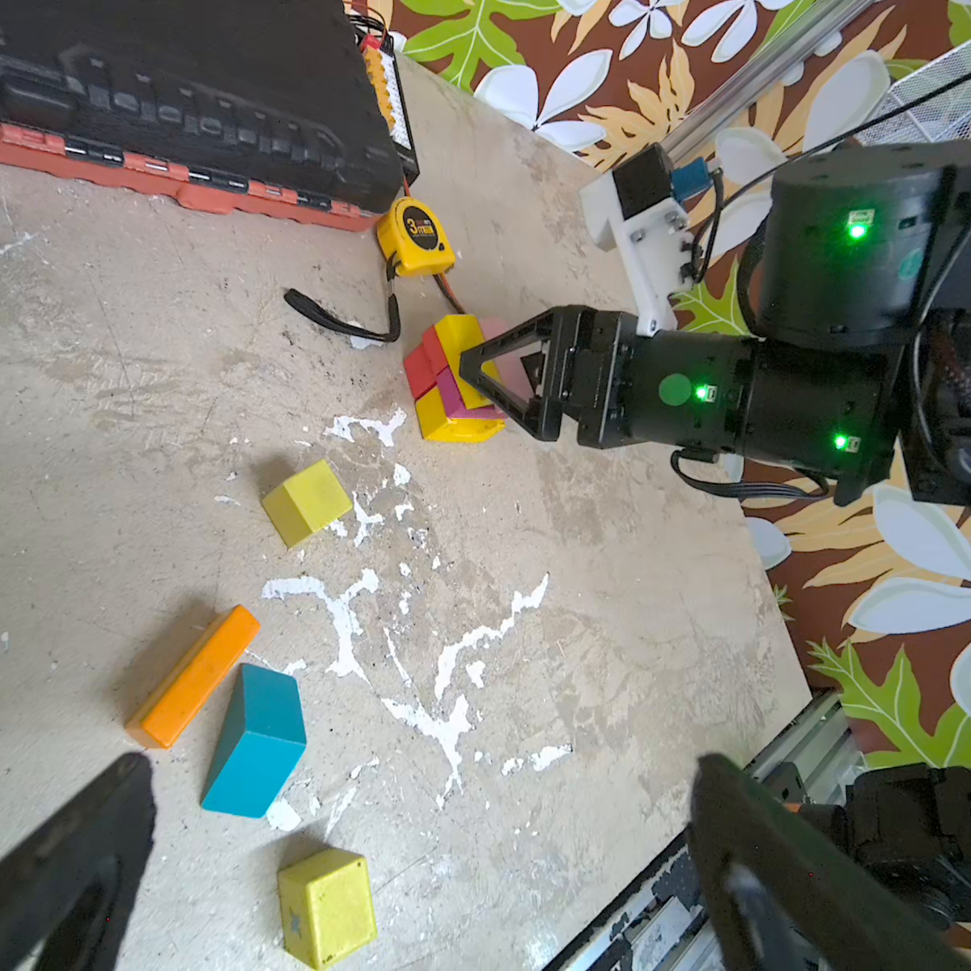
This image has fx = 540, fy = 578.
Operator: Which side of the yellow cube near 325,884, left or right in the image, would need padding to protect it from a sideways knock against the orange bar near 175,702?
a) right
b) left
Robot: b
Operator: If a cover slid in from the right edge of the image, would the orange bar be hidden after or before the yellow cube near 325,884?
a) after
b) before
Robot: a
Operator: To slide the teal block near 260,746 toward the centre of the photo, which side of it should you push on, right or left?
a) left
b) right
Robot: a
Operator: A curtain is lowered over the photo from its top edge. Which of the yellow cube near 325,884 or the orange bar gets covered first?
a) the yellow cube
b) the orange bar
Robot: b
